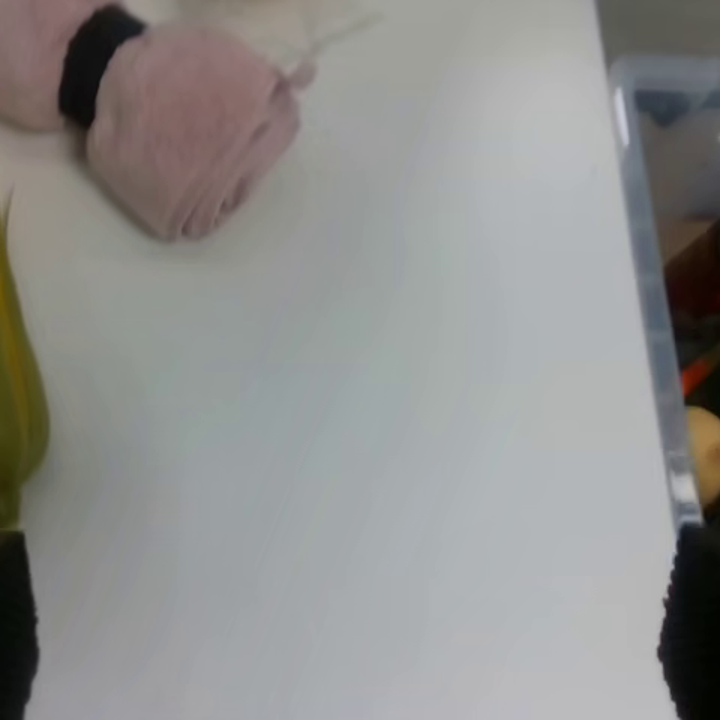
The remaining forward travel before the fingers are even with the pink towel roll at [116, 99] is 12.9 in.
